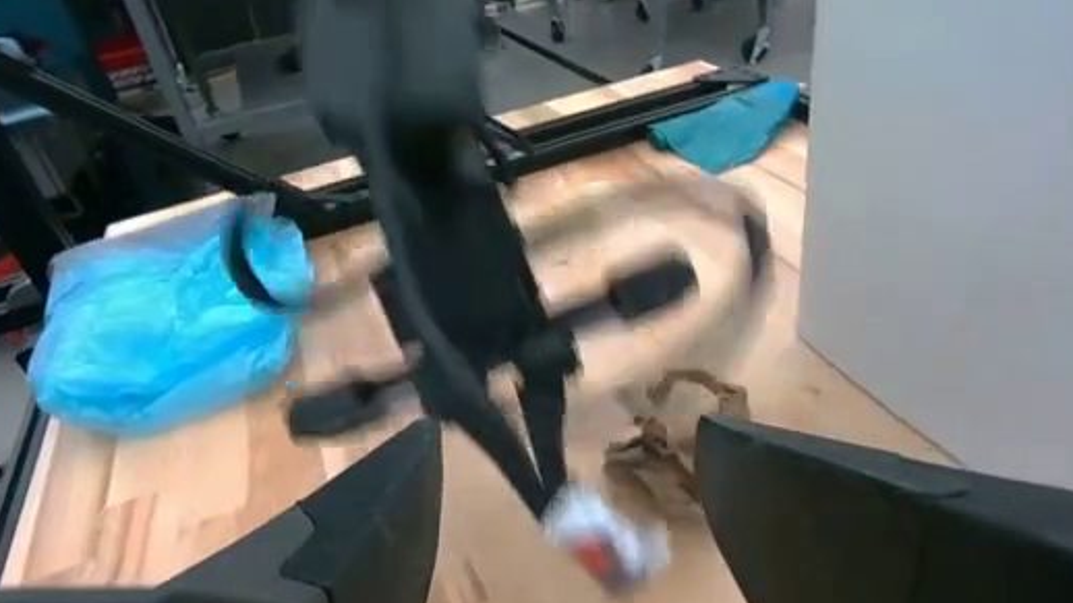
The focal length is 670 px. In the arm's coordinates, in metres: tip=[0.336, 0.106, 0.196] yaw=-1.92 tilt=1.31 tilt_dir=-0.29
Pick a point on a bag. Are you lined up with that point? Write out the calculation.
Bag: at (158, 345)
Going straight down, the gripper lands: below the image
Gap right in the image: about -0.283 m
Gap up in the image: about 0.284 m
Image right, in the arm's axes = (cos(yaw), sin(yaw)) = (cos(-1.92), sin(-1.92)) = (-0.342, -0.940)
Image up, in the arm's axes = (-sin(yaw), cos(yaw)) = (0.940, -0.342)
Move = gap right * image right + gap up * image up = -0.283 * (-0.342, -0.940) + 0.284 * (0.940, -0.342) = (0.364, 0.169) m
New position = tip + move = (0.336, 0.106) + (0.364, 0.169) = (0.700, 0.275) m
Length of the move = sqrt(0.364^2 + 0.169^2) = 0.401 m
Lined up (within 0.02 m)? 0.401 >= 0.02, so no
